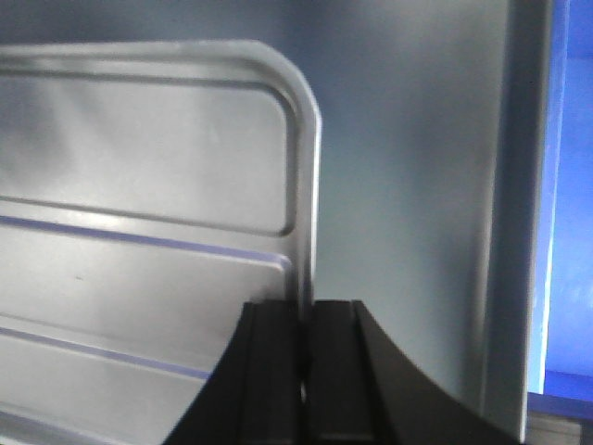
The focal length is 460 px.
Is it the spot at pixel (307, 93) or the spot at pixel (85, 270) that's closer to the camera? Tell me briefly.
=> The spot at pixel (307, 93), I think.
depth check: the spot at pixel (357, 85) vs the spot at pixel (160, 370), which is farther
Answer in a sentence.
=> The spot at pixel (357, 85) is the more distant one.
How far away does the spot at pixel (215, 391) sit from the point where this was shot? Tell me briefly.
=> Maybe 77mm.
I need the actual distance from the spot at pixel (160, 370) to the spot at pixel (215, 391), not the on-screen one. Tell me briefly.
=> Around 81mm.
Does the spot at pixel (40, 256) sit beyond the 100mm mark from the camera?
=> yes
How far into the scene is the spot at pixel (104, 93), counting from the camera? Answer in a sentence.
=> I'd estimate 131mm.
